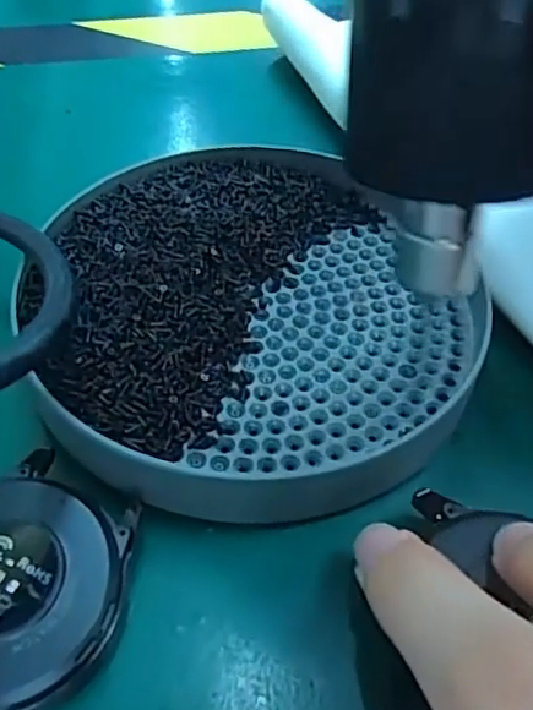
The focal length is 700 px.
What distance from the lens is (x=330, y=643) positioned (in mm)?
137

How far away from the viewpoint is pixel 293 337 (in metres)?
0.176

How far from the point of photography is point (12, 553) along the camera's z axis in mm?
132

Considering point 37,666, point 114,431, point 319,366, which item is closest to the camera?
point 37,666

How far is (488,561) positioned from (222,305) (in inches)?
3.32

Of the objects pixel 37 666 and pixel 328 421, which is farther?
pixel 328 421

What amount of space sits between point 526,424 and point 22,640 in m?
0.120

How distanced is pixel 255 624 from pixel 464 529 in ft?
0.146

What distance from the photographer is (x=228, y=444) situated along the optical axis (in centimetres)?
15.4

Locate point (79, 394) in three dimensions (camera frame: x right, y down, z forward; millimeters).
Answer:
(-41, 9, 152)

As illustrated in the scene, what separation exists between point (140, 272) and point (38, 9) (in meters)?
0.548

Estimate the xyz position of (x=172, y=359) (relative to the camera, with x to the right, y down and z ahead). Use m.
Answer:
(-0.022, 0.001, 0.163)

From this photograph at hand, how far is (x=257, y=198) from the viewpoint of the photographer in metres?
0.202

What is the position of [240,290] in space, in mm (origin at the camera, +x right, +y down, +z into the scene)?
(-7, -17, 183)

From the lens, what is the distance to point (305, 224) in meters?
0.200

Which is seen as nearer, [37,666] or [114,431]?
[37,666]

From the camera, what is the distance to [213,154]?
0.209 m

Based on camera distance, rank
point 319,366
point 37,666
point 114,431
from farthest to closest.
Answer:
point 319,366, point 114,431, point 37,666

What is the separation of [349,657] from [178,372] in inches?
2.70

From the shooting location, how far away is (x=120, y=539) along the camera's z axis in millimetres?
138

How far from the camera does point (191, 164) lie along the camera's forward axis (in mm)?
208

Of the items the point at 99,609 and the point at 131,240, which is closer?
the point at 99,609
